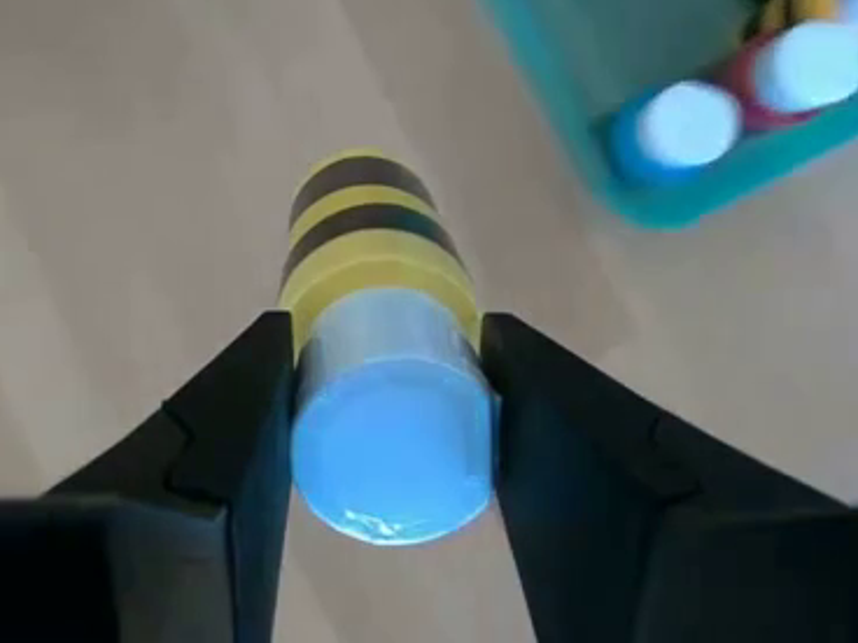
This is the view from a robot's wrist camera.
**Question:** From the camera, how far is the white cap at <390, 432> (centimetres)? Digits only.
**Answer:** 8.8

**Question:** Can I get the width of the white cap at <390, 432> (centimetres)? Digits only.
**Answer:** 2.3

